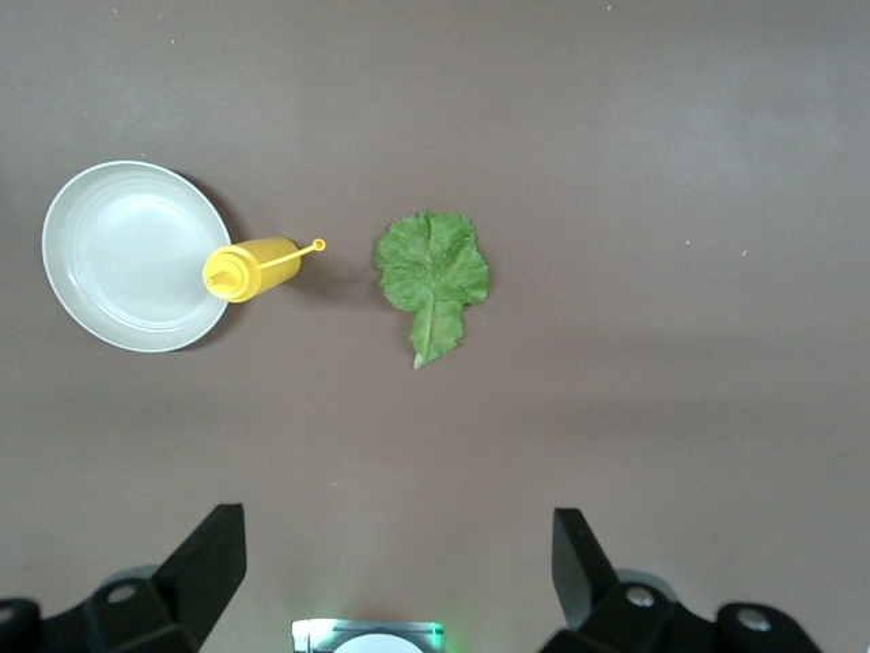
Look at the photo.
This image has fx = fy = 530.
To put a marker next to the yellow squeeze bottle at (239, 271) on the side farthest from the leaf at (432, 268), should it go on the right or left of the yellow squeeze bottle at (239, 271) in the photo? left
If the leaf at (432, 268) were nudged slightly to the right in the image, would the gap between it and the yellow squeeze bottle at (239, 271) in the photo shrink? no
